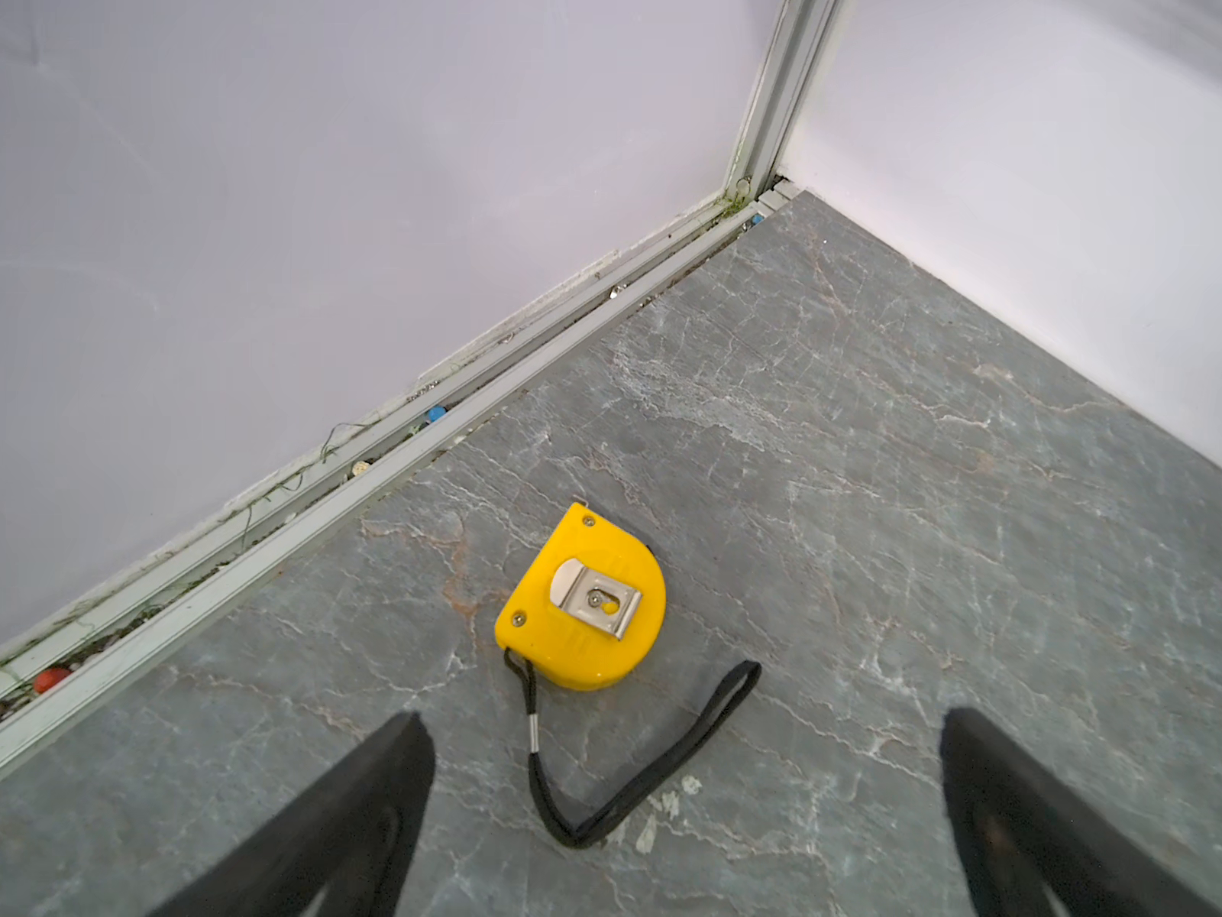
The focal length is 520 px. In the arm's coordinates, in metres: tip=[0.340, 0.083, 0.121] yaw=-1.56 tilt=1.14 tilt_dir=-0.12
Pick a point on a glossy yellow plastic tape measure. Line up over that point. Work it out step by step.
Glossy yellow plastic tape measure: pixel (578, 606)
Where the gripper would land: (589, 805)
Error right in the picture ≈ -0.012 m
Error up in the picture ≈ 0.055 m
Picture right, in the arm's axes = (cos(yaw), sin(yaw)) = (cos(-1.56), sin(-1.56)) = (0.011, -1.000)
Picture up, in the arm's axes = (-sin(yaw), cos(yaw)) = (1.000, 0.011)
Move = error right × picture right + error up × picture up = -0.012 × (0.011, -1.000) + 0.055 × (1.000, 0.011) = (0.055, 0.013) m
Goal = tip + move = (0.340, 0.083) + (0.055, 0.013) = (0.395, 0.096) m
Length of the move = √(0.055² + 0.013²) = 0.057 m
Lined up before the move (within 0.02 m)? 0.057 ≥ 0.02, so no
